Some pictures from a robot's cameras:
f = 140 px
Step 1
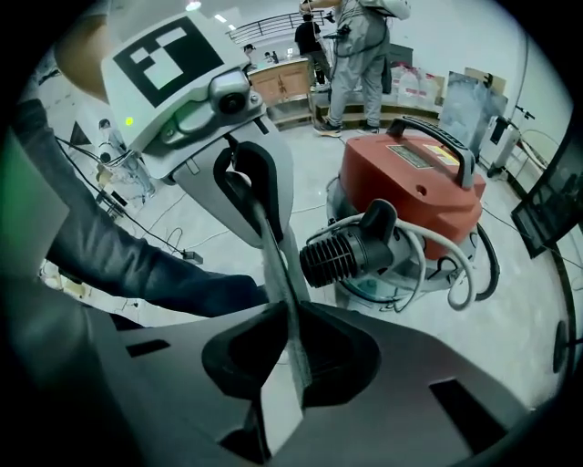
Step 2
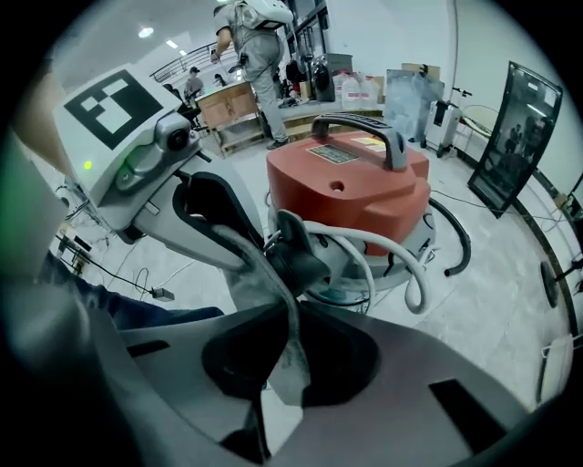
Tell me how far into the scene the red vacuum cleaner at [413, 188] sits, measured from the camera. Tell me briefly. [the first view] Estimated at 0.099 meters.
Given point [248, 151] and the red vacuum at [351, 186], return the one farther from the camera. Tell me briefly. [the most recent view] Point [248, 151] lies farther out.
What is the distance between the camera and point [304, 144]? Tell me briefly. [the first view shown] About 1.140 meters from the camera.
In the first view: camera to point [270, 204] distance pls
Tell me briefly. Looks like 0.120 meters.
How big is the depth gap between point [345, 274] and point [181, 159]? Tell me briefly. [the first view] By about 0.057 meters.
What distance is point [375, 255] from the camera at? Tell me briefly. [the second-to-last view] Depth: 0.121 meters.
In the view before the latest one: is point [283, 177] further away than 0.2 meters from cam No
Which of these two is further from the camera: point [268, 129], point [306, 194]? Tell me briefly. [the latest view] Point [268, 129].
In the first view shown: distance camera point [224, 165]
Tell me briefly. The depth is 0.101 meters.
